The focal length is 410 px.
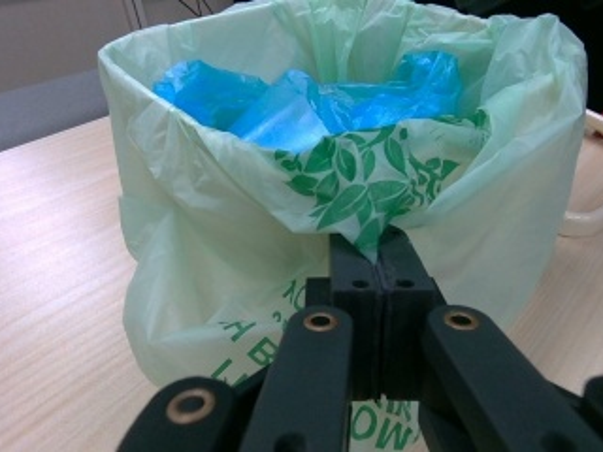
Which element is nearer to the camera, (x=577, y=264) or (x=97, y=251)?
(x=577, y=264)

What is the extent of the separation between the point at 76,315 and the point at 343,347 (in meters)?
0.241

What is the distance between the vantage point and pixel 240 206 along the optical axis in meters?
0.114

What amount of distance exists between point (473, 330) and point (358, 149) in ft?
0.159

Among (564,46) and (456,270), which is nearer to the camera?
(456,270)

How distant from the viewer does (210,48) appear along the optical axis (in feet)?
0.696

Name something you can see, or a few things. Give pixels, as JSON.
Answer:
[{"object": "pale green bag", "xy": [215, 234]}]

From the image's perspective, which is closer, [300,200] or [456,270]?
[300,200]

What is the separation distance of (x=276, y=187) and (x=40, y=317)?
0.744ft

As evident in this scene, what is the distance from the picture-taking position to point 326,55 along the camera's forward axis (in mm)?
237

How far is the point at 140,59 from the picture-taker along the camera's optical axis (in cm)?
19.2

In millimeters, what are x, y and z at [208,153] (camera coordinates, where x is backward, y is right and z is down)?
(-106, -23, -18)

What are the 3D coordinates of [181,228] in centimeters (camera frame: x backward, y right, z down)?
(-14.8, -4.2, 0.1)

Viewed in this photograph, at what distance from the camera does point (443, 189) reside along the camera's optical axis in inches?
4.26

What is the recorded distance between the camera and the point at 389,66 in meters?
0.226

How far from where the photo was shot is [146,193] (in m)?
0.166

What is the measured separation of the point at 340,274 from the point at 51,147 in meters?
0.417

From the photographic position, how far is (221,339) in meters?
0.123
